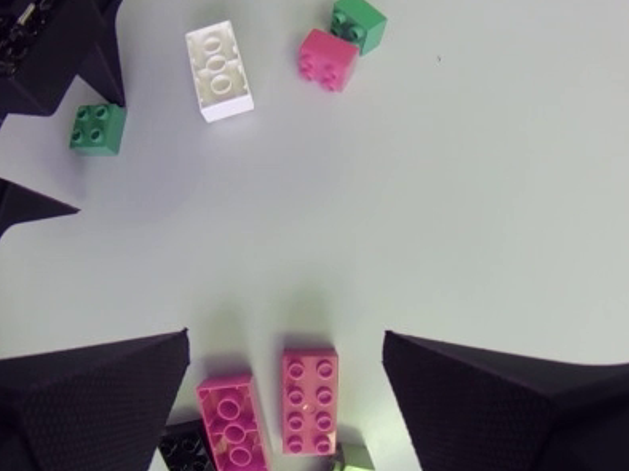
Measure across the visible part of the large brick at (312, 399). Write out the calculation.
True size: about 3.0 cm
Opposite edges: (281, 399), (336, 399)
Size in pixels = 336 - 281 = 55 px
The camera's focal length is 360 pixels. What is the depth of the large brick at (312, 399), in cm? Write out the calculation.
Distance from the camera = focal length * true size / size in pixels = 360 * 3.0 / 55 = 19.6 cm
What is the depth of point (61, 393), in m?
0.047
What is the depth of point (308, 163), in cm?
21.9
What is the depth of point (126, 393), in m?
0.071
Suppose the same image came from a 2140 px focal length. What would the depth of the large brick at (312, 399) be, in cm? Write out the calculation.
Distance from the camera = focal length * true size / size in pixels = 2140 * 3.0 / 55 = 116.7 cm
